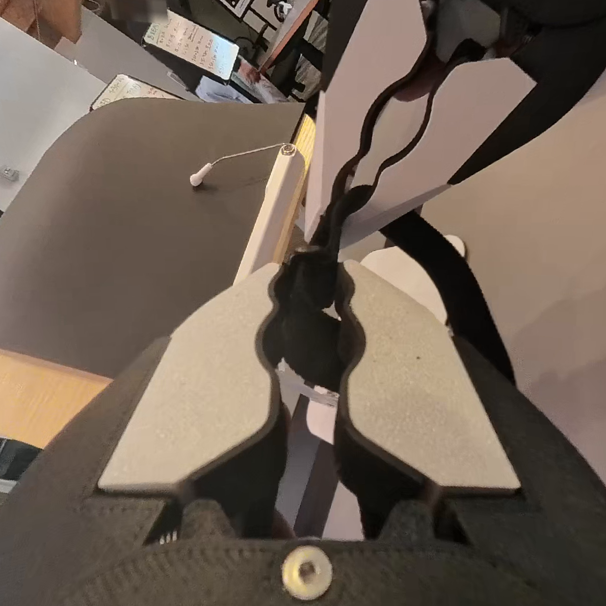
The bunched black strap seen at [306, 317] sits 5.1 inches from the camera.
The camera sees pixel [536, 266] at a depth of 11.6 inches.
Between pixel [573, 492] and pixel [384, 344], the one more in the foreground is pixel [573, 492].
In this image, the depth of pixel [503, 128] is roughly 5.3 inches.
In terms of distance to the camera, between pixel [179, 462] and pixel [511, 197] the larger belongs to pixel [511, 197].
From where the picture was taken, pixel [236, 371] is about 3.3 inches away.
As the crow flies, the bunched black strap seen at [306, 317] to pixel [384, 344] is 1.6 inches.
